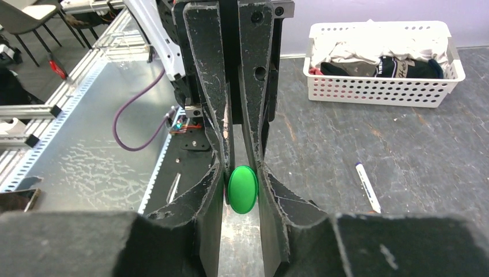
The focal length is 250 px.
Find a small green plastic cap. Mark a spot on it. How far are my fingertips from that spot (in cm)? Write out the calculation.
Where the fingertips would meet: at (240, 167), depth ≈ 15.0 cm
Small green plastic cap: at (243, 182), depth ≈ 13.3 cm
Ahead = object depth - fingertip depth = 13.3 - 15.0 = -1.7 cm
Right of the fingertips ≈ 0.2 cm
Down from the fingertips ≈ 0.6 cm
Straight-line distance = sqrt(ahead^2 + right^2 + down^2) = sqrt((-1.7)^2 + 0.2^2 + 0.6^2) = 1.8 cm
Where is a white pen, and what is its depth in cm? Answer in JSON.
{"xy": [365, 182], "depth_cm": 44.7}
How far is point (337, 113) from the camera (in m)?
0.561
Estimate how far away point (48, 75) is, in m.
2.436
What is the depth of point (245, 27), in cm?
14.9
